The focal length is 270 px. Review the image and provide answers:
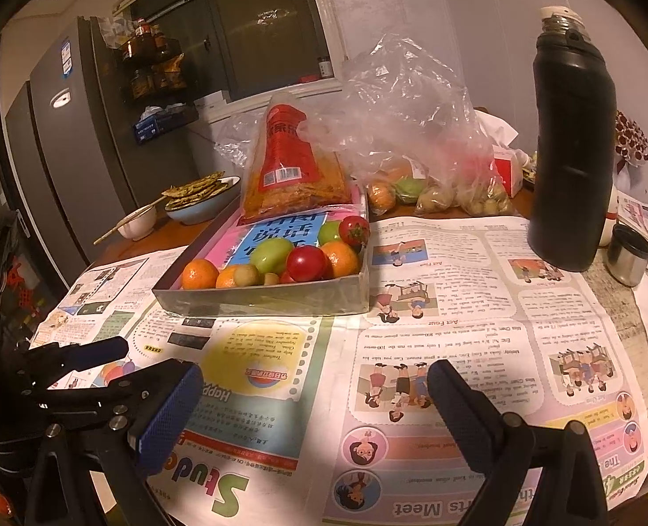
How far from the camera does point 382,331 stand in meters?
0.21

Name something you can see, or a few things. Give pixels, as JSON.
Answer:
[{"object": "black flask", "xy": [574, 140]}]

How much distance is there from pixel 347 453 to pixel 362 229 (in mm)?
174

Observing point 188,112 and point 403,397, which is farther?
point 188,112

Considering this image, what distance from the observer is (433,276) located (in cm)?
24.6

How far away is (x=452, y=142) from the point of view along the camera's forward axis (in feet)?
0.93

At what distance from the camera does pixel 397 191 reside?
15.00 inches

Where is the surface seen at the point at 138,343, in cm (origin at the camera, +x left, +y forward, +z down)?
(20.4, 23.7, 8.4)

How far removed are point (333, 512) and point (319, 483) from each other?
0.80 inches

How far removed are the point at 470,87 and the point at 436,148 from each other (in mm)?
1194

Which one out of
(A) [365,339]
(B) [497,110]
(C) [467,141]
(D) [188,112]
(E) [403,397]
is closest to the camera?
(E) [403,397]

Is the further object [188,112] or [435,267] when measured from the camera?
[188,112]

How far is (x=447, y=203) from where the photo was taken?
34.6cm

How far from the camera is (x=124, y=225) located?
0.49 m

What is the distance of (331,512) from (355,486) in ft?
0.07

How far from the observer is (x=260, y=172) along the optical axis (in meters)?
0.42

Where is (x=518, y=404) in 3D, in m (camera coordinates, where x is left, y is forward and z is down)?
(-0.129, 0.125, 0.089)

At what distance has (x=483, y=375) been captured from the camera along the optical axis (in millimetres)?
152
